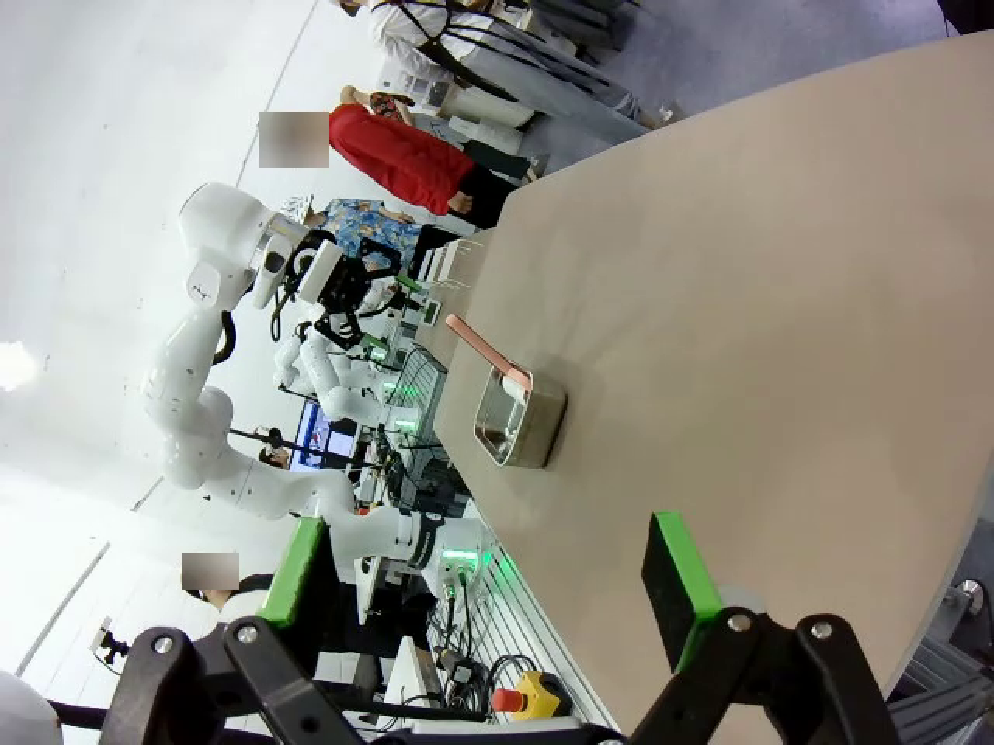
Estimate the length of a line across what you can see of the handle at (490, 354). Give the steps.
Physical size: about 14.7 cm
Edge pixels: (447, 316), (530, 388)
Size in pixels = sqrt((530 - 447)^2 + (388 - 316)^2) = 110 px
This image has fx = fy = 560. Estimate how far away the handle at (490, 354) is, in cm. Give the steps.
Distance from the camera = focal length * physical size / size in pixels = 560 * 14.7 / 110 = 74.8 cm
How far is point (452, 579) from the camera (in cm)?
115.4
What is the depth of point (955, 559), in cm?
21.5
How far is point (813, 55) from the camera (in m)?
1.489
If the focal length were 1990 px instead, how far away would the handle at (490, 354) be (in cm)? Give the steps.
Distance from the camera = focal length * physical size / size in pixels = 1990 * 14.7 / 110 = 265.9 cm
